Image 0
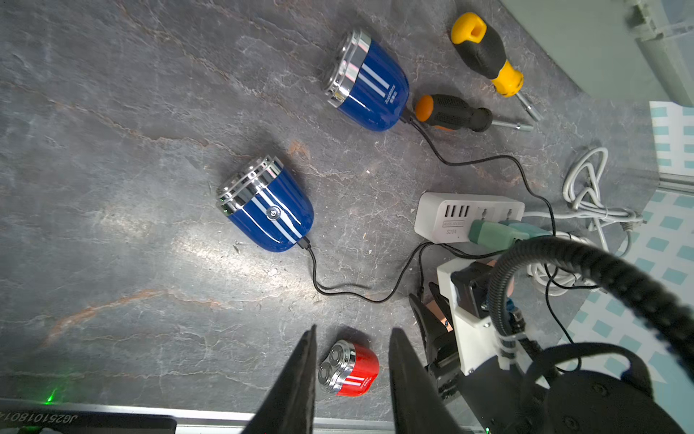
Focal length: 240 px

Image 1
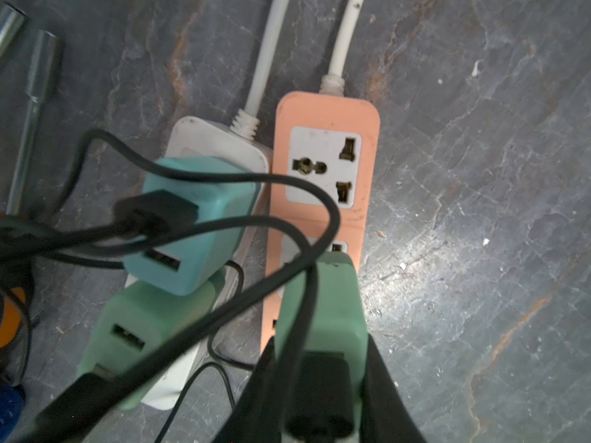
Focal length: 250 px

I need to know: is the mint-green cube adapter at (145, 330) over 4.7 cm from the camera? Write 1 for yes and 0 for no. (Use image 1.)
1
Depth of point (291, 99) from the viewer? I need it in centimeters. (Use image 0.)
Estimated at 19.7 cm.
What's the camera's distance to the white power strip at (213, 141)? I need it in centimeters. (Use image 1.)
The white power strip at (213, 141) sits about 12.0 cm away.
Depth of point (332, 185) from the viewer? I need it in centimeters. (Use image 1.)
The camera is 11.8 cm from point (332, 185).
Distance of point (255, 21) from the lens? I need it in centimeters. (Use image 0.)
Estimated at 17.4 cm.
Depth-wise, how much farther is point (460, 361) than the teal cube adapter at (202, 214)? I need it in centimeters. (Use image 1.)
8.2 cm behind.
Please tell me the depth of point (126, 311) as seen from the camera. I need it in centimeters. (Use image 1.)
Roughly 9.1 cm from the viewpoint.
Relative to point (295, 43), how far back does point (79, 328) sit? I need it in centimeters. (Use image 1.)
Just about 5.6 cm.
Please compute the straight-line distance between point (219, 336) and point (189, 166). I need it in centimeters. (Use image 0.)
Around 15.0 cm, point to point.
